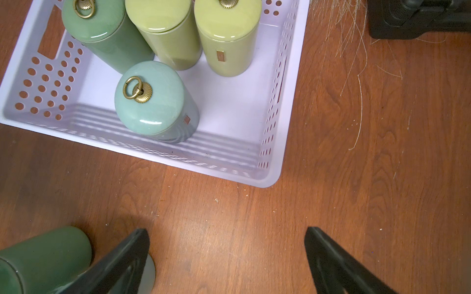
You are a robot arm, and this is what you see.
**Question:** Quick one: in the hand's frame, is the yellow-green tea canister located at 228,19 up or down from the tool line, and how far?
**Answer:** Up by 12.2 centimeters.

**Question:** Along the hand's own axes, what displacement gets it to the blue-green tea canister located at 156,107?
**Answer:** Left by 7.8 centimeters, up by 4.4 centimeters, forward by 10.7 centimeters.

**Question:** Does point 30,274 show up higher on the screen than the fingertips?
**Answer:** Nope.

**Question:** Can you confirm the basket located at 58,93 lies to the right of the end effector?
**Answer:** Nope.

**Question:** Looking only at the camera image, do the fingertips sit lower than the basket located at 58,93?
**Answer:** Yep.

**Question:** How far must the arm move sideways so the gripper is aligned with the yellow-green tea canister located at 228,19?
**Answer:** Left by 0.3 centimeters.

